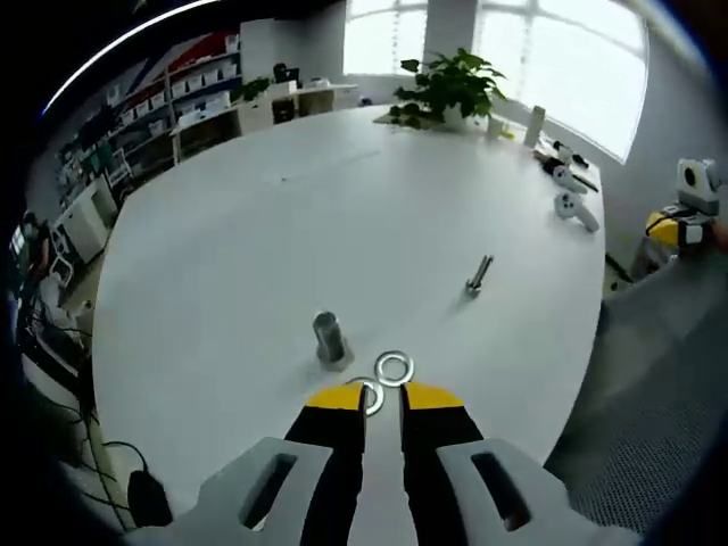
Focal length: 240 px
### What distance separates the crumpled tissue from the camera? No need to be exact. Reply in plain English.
The camera can't see the crumpled tissue from here.

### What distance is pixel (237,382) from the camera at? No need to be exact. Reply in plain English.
That's 19 centimeters.

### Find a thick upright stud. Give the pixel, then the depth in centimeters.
(328,338), 17 centimeters

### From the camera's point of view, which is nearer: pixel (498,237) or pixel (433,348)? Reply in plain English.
Going with pixel (433,348).

